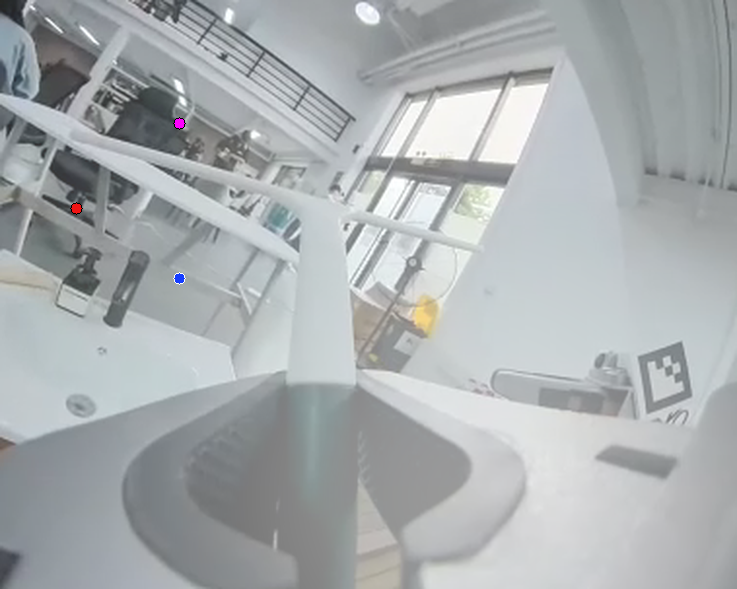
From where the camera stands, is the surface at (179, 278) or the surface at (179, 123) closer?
the surface at (179, 278)
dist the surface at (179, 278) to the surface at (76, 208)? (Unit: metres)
1.13 metres
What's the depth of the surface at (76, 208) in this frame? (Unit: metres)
1.20 metres
